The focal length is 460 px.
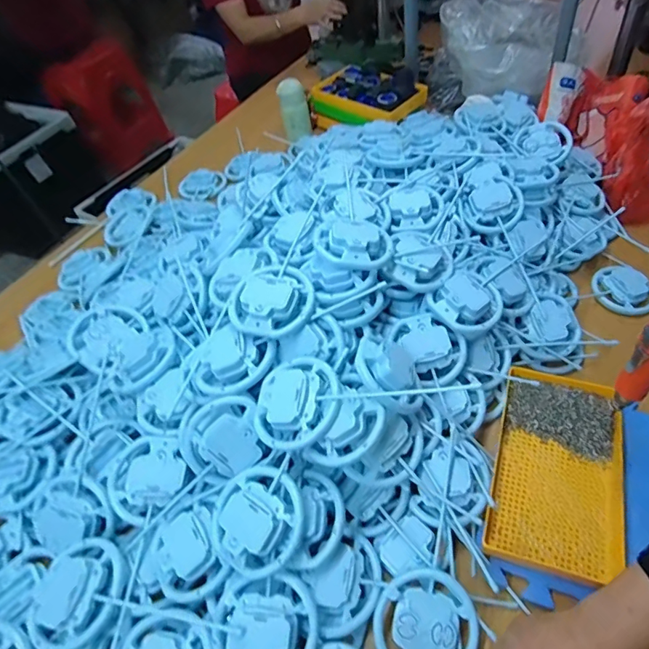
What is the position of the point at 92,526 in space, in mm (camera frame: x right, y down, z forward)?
(-268, 238, 602)

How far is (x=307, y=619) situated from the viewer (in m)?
0.484

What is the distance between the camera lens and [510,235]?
70.3 cm

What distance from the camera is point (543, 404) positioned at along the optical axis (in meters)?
0.603

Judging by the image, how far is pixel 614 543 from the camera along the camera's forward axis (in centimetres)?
50.3

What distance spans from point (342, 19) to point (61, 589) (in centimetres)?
160.8

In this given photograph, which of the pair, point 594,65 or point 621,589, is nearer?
point 621,589

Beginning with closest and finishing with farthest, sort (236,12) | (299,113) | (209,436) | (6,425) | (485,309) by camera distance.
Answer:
(209,436) → (485,309) → (6,425) → (299,113) → (236,12)

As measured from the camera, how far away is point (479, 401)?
600 millimetres

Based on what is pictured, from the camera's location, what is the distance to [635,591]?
0.363 metres

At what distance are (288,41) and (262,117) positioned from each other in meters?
0.643

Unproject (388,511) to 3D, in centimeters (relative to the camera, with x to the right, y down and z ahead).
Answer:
(7.8, 21.9, 54.9)

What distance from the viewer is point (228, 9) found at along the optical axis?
5.195ft

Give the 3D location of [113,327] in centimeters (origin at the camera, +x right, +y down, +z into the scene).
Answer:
(-30.5, 0.2, 73.7)

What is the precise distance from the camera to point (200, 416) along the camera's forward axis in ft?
1.853

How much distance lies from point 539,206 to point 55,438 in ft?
2.701

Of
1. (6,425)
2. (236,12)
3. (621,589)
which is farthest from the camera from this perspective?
(236,12)

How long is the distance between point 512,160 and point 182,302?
60.6 cm

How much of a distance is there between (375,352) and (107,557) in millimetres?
374

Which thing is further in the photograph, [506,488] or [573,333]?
[573,333]

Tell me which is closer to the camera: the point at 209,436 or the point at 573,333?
the point at 209,436

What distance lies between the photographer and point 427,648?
47.5cm

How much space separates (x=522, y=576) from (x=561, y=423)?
0.194 m
